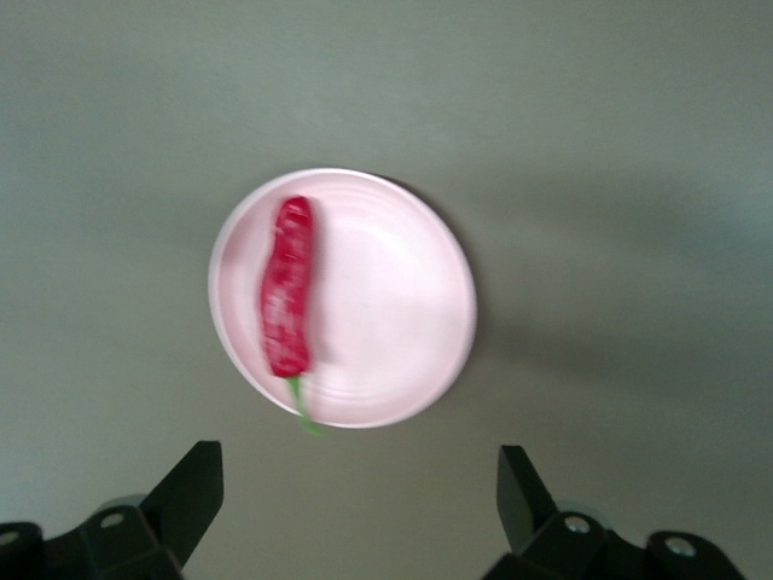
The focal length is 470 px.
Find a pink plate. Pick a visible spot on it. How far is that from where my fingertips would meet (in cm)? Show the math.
Where the fingertips would meet: pixel (360, 472), depth ≈ 16.4 cm
Pink plate: pixel (387, 303), depth ≈ 35.6 cm
Forward = object depth - fingertip depth = 35.6 - 16.4 = 19.2 cm
Right of the fingertips ≈ 0.8 cm
Down from the fingertips ≈ -5.6 cm
Total distance = sqrt(forward^2 + right^2 + down^2) = sqrt(19.2^2 + 0.8^2 + (-5.6)^2) = 20.0 cm
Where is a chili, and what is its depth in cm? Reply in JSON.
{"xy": [288, 303], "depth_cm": 33.3}
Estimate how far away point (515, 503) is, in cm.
12.7
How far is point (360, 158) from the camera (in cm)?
33.4
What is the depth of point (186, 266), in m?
0.387
